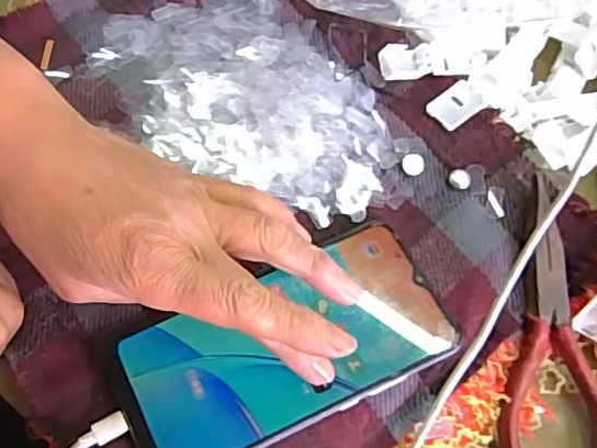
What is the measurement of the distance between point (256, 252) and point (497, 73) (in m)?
0.211

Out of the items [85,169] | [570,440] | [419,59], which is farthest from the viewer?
[419,59]

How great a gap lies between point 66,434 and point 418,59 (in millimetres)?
282

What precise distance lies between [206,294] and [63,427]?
0.375ft

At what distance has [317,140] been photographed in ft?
1.137

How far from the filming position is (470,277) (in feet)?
1.124

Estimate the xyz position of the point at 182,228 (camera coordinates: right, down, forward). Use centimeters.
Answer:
(-4.7, 0.2, 24.4)

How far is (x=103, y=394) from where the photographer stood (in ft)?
0.938

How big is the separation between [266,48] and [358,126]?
70 mm

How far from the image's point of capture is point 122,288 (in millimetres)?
232

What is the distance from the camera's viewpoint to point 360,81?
0.373 meters

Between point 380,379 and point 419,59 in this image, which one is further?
point 419,59

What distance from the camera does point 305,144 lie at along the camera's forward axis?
13.54 inches

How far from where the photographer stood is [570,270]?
1.162 feet

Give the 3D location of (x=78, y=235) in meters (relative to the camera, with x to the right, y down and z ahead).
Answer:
(-0.085, 0.004, 0.230)

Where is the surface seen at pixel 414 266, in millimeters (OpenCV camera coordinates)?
(55, 21, 333)

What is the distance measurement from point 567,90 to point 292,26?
165 mm

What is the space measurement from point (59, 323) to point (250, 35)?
0.196 metres

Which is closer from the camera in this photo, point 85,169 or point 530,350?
point 85,169

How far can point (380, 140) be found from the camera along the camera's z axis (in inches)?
14.15

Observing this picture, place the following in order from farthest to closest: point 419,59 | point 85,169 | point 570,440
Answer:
point 419,59, point 570,440, point 85,169

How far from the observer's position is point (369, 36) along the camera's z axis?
0.379 m
